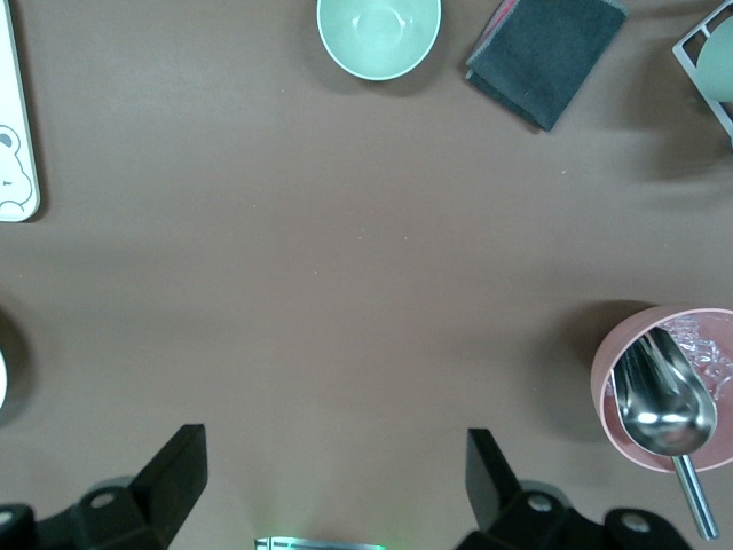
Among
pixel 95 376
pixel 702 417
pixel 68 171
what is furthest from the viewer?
pixel 95 376

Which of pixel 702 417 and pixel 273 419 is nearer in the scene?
pixel 702 417

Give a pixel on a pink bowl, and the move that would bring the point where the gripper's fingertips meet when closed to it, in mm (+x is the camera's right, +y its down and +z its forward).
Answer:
(614, 423), offset (286, 105, 329)

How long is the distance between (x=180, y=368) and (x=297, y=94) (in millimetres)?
376

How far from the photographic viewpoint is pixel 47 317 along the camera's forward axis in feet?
1.872

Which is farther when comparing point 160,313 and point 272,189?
point 160,313

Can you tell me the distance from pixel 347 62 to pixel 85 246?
38.8cm

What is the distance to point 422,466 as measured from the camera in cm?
60.6

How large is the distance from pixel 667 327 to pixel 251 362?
50.9 cm

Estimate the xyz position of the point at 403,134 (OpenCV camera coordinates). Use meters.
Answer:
(0.039, -0.160, 0.499)

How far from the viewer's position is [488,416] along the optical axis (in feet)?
1.914

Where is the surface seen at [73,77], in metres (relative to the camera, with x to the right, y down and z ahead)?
(-0.335, -0.226, 0.497)

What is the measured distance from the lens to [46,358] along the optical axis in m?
0.585

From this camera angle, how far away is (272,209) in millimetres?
525

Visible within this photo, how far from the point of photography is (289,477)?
618 mm

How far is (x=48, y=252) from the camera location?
0.548m

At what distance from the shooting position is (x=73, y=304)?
1.852 ft

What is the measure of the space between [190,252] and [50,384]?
28.0cm
